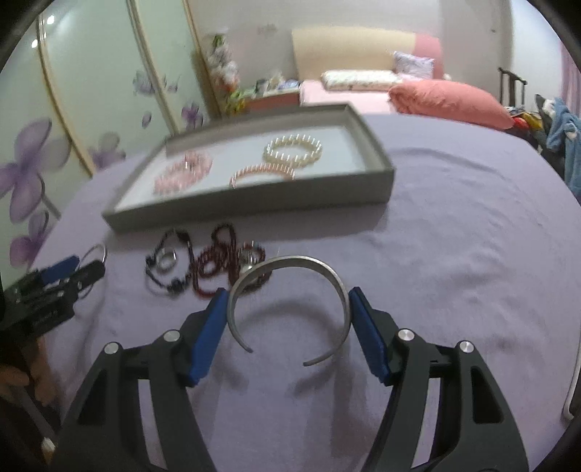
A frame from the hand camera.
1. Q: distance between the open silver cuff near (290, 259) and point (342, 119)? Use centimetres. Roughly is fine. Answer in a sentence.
The distance separating the open silver cuff near (290, 259) and point (342, 119) is roughly 27 cm.
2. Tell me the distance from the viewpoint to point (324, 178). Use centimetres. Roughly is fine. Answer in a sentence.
The distance between the lens and point (324, 178) is 17 cm.
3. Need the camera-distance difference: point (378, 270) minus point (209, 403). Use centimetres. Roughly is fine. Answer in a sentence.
The extra depth of point (378, 270) over point (209, 403) is 4 cm.
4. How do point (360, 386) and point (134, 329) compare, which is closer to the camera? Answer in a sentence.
Between point (360, 386) and point (134, 329), the lens is nearest to point (360, 386).
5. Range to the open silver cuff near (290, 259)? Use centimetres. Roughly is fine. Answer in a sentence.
The open silver cuff near (290, 259) is at a depth of 13 cm.
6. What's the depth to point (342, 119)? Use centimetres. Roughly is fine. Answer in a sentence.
The z-distance from the camera to point (342, 119) is 30 cm.
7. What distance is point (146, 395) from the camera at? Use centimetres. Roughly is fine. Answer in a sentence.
Looking through the camera, point (146, 395) is about 10 cm away.
